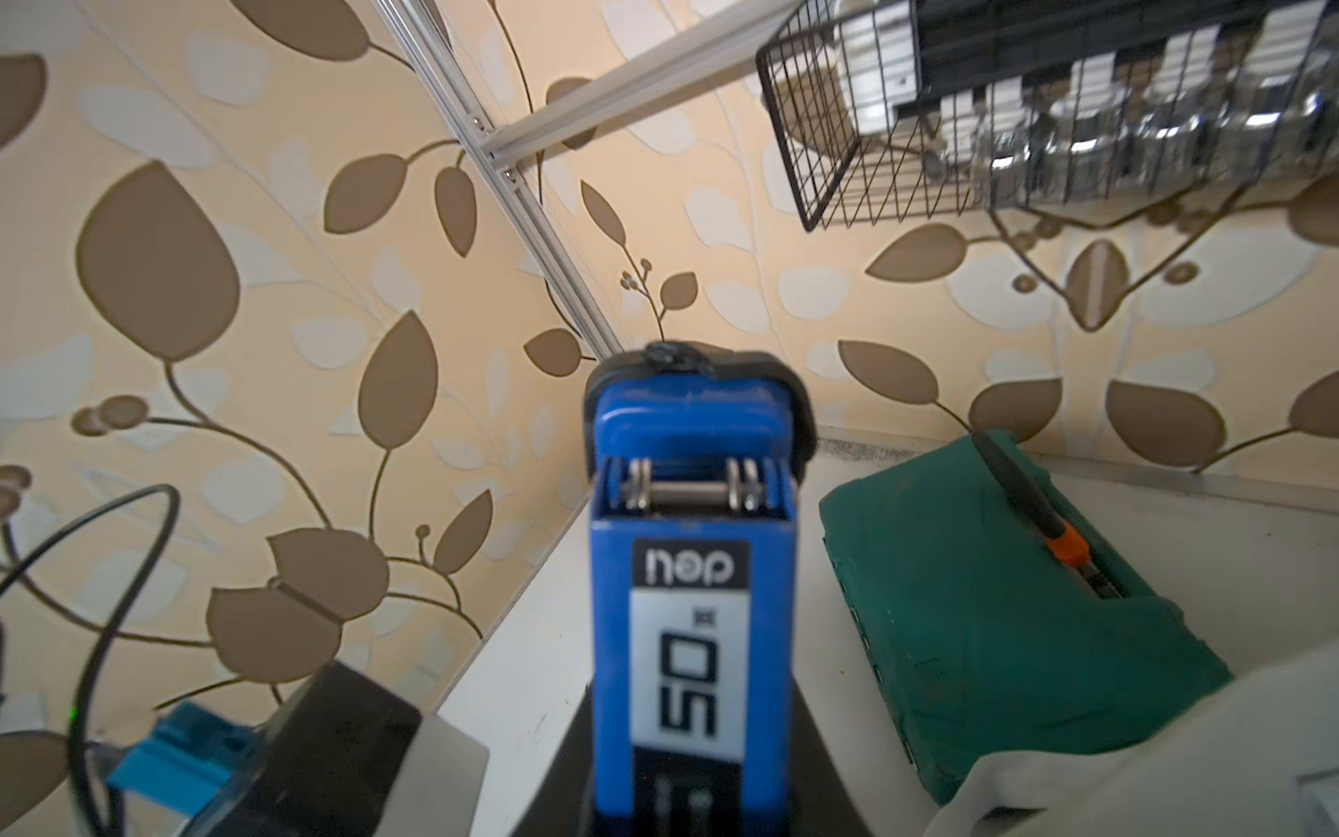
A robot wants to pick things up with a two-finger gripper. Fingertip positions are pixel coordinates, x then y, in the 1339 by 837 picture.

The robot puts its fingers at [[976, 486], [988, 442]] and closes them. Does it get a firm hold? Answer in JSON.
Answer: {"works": true}

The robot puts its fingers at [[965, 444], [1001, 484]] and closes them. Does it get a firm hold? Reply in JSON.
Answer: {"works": false, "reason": "finger_hits_object"}

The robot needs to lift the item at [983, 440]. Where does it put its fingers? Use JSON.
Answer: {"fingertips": [[982, 501], [1034, 458]]}

